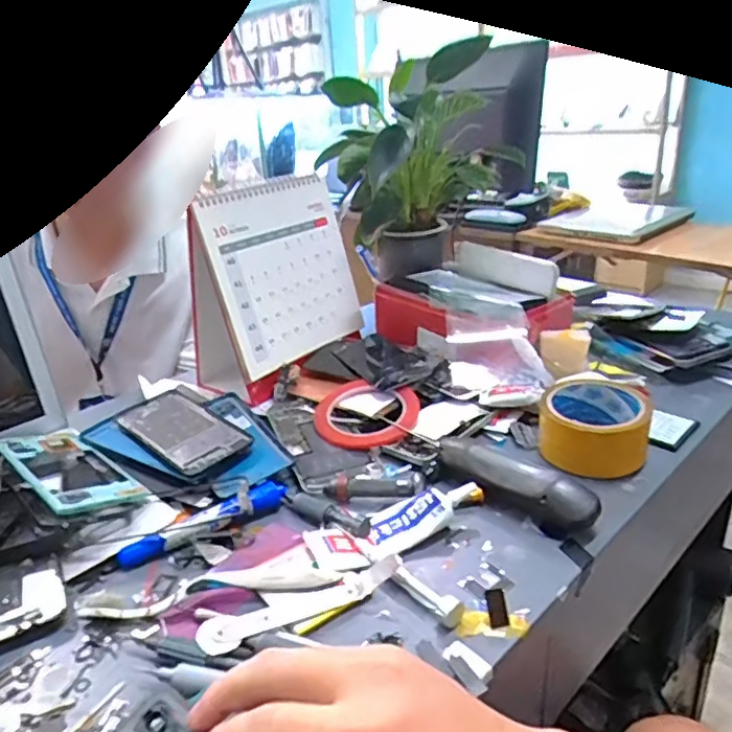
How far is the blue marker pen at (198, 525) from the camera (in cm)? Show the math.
Opposite edges: (115, 560), (287, 489)
Actual size across the line of sight ~ 14.8 cm
Size in the image = sqrt((287 - 115)**2 + (560 - 489)**2) = 186 px
Focal length ~ 610 px
Depth = focal length * actual size / size in the image = 610 * 14.8 / 186 = 48.5 cm
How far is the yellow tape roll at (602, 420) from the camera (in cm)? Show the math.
Opposite edges: (538, 426), (650, 426)
Actual size across the line of sight ~ 10.3 cm
Size in the image = 650 - 538 = 112 px
Depth = focal length * actual size / size in the image = 610 * 10.3 / 112 = 56.1 cm
